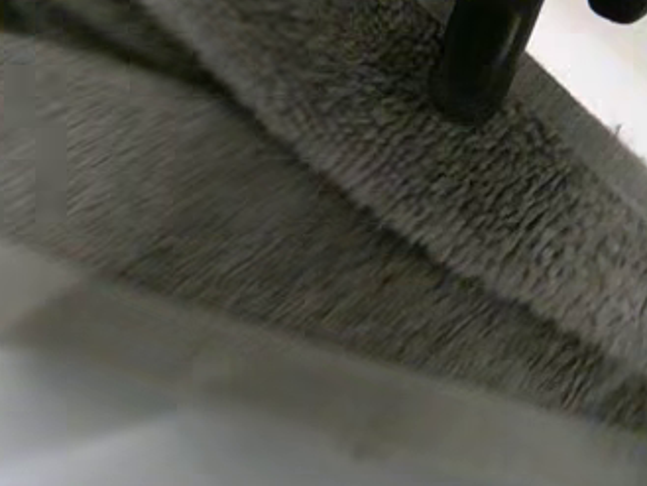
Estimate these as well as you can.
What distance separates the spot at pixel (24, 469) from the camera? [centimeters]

It's 14.1 cm away.

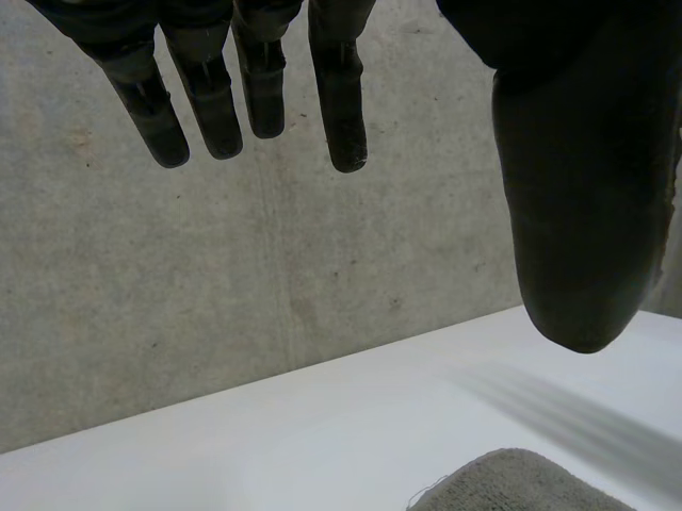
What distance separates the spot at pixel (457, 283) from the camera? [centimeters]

It's 84.6 cm away.

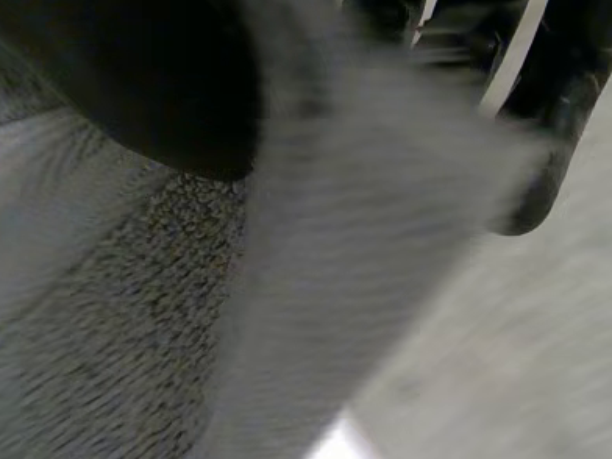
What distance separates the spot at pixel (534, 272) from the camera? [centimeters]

It's 51.3 cm away.

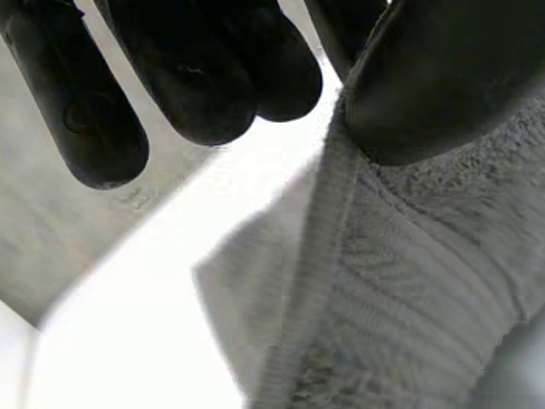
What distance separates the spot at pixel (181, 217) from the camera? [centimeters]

It's 63.2 cm away.

